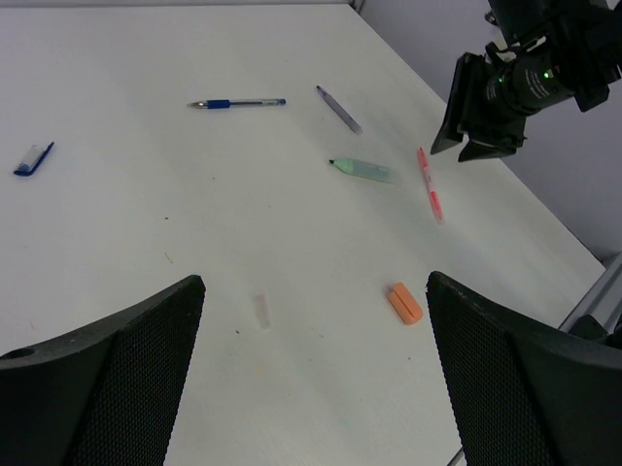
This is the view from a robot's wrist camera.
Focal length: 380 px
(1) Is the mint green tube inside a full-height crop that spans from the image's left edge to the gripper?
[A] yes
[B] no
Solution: [B] no
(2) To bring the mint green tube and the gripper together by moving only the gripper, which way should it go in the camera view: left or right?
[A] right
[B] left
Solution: [A] right
